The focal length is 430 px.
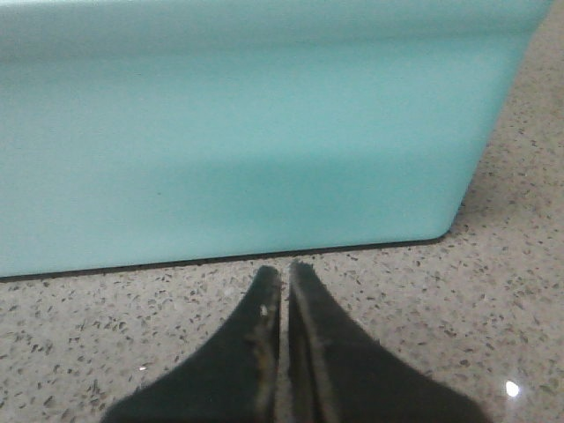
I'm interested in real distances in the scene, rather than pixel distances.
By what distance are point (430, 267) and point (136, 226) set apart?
114mm

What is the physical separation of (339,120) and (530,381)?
0.101m

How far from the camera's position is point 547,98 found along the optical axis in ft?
0.934

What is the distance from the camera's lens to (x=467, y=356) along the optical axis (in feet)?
0.473

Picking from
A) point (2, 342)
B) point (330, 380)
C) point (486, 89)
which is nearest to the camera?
point (330, 380)

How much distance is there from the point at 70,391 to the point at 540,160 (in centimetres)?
23.5

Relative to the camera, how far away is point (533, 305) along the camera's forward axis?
0.159 m

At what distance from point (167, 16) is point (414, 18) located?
0.208 feet

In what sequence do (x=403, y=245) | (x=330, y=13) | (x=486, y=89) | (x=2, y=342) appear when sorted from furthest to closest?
(x=403, y=245) > (x=2, y=342) > (x=486, y=89) > (x=330, y=13)

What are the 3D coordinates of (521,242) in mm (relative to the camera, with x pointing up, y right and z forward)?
(-20, 100, 183)

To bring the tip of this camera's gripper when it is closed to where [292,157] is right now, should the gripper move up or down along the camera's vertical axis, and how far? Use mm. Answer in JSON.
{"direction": "up", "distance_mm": 45}

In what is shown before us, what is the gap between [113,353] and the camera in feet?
0.487

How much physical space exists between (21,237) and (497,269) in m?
0.178

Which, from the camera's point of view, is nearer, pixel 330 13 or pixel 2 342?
pixel 330 13

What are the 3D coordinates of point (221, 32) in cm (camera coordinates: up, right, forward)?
(4.2, -1.6, 11.2)

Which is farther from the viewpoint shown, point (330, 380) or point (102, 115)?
point (102, 115)

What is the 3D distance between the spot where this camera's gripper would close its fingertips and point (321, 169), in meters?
0.053

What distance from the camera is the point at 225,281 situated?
0.171 m

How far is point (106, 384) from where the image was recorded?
14.0cm

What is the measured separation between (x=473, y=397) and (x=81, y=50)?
149 mm

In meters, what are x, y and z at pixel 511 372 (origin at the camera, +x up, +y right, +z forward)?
(-0.057, 0.073, 0.139)

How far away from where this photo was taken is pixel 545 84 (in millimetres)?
302

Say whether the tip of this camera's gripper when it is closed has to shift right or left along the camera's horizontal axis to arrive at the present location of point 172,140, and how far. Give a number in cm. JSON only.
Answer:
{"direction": "left", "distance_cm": 3.3}

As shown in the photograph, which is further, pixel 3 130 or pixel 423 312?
pixel 423 312

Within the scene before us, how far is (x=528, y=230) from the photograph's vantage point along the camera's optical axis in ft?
0.620

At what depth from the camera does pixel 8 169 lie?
0.441 feet

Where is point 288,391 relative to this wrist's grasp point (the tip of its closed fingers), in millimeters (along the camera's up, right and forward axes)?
(-29, 2, 21)
